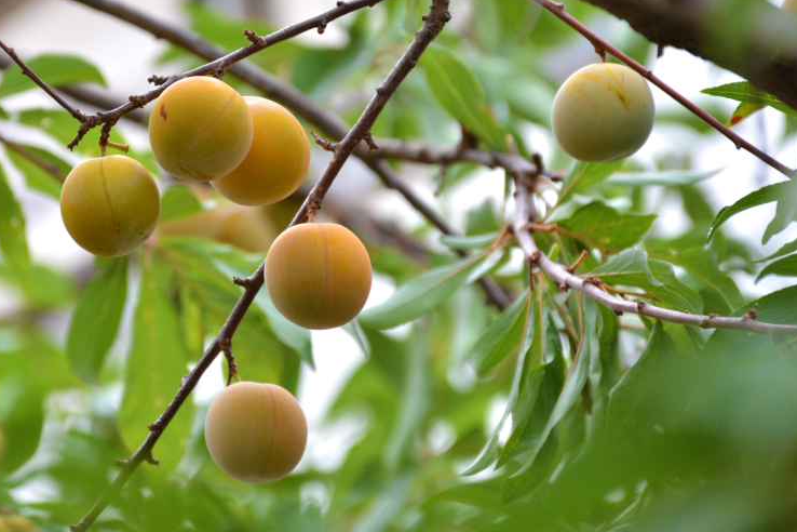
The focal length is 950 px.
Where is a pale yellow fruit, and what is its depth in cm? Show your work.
Location: (319, 275)
Endpoints: (275, 240), (361, 309)
Apparent size = sqrt((361 - 275)**2 + (309 - 240)**2) = 110 px
Actual size ~ 3.2 cm
Distance = focal length * actual size / apparent size = 950 * 3.2 / 110 = 27.6 cm
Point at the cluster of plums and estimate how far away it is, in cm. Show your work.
Location: (293, 258)
Endpoints: (174, 85), (302, 451)
Apparent size = sqrt((302 - 174)**2 + (451 - 85)**2) = 388 px
Actual size ~ 11.3 cm
Distance = focal length * actual size / apparent size = 950 * 11.3 / 388 = 27.7 cm
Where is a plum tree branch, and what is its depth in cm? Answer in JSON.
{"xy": [300, 215], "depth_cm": 29.2}
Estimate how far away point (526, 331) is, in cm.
33.3
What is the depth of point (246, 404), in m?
0.295
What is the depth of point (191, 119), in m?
0.261
